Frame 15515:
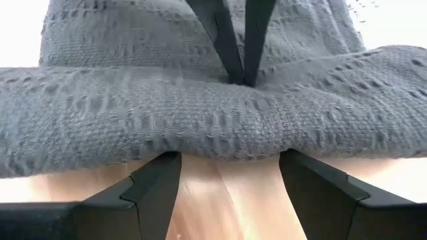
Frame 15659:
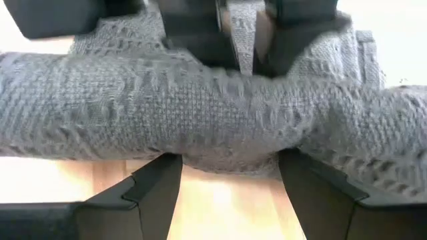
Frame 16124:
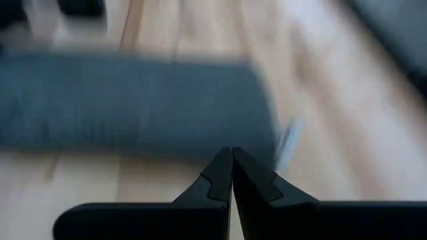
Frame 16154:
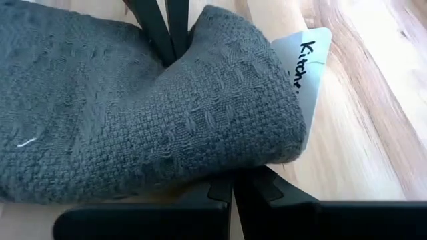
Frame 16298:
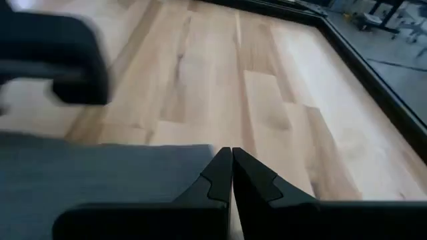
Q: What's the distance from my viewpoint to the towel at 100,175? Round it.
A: 14 centimeters
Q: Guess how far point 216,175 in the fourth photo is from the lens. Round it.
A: 7 centimeters
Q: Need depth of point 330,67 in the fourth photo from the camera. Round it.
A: 15 centimeters
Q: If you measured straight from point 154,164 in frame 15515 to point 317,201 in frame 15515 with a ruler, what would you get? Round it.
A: 6 centimeters
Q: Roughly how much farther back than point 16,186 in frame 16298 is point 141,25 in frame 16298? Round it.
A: 19 centimeters
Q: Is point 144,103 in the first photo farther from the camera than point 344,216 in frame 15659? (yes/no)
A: yes
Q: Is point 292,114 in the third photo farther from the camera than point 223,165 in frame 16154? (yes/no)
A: yes
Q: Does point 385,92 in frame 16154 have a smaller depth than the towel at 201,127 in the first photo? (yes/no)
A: no
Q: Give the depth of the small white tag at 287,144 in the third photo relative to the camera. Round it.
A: 19 centimeters
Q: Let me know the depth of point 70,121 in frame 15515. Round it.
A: 9 centimeters
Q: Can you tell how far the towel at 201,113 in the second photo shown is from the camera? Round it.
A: 8 centimeters
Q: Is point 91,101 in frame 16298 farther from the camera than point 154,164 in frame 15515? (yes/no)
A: yes
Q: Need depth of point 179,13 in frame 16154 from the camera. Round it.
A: 11 centimeters
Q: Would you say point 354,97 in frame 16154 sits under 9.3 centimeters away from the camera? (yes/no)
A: no
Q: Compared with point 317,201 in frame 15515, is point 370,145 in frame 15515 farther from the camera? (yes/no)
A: yes
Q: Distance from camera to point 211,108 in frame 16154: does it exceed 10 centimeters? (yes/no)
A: no
